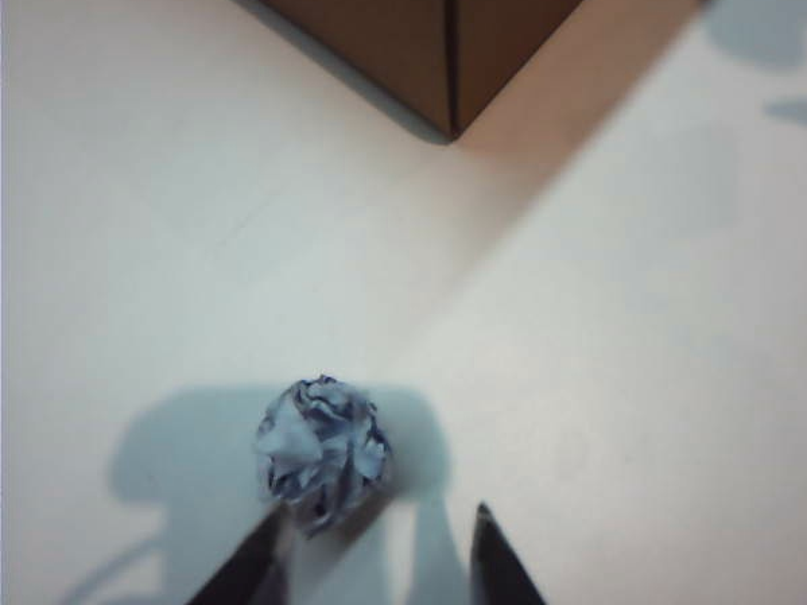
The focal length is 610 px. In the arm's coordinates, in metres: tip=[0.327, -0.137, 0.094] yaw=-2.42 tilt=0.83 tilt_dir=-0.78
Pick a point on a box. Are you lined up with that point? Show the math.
Box: at (441, 31)
Spot straight below the gripper: (424, 513)
Gap right in the picture ≈ 0.006 m
Gap up in the picture ≈ 0.104 m
Picture right, in the arm's axes = (cos(yaw), sin(yaw)) = (cos(-2.42), sin(-2.42)) = (-0.751, -0.661)
Picture up, in the arm's axes = (-sin(yaw), cos(yaw)) = (0.661, -0.751)
Move = gap right * picture right + gap up * picture up = 0.006 * (-0.751, -0.661) + 0.104 * (0.661, -0.751) = (0.064, -0.082) m
Target = tip + move = (0.327, -0.137) + (0.064, -0.082) = (0.391, -0.219) m
Distance to move = sqrt(0.064^2 + (-0.082)^2) = 0.104 m
Lined up (within 0.02 m)? 0.104 >= 0.02, so no
